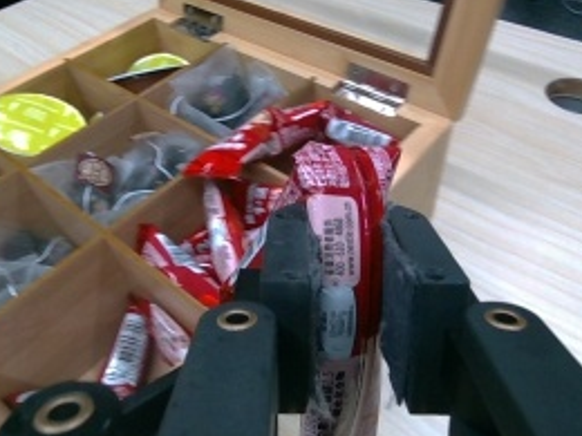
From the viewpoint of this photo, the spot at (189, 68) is 10.9 in away.
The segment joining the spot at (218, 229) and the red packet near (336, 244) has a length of 4.6 in.
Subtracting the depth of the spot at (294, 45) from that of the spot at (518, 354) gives -8.7 in.
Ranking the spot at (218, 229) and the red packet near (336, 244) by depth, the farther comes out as the spot at (218, 229).
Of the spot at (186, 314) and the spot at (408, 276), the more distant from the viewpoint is the spot at (186, 314).
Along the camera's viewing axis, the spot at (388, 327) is 3.4 in out.
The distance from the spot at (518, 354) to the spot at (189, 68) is 10.0 in.
